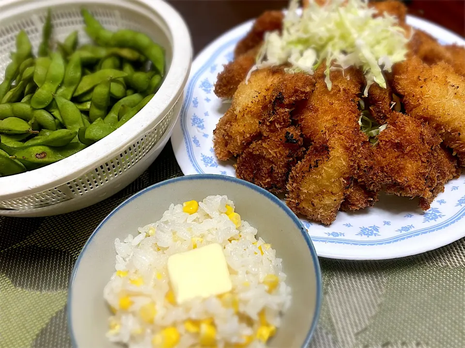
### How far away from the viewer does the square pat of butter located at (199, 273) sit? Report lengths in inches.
Around 9.2 inches

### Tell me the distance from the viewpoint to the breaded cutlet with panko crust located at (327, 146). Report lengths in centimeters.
Around 28.5 centimeters

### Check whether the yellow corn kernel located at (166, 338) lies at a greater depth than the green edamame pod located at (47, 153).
Nope

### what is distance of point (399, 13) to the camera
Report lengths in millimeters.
Around 375 millimeters

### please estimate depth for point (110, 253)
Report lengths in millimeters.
Around 257 millimeters

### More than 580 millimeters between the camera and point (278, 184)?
Nope

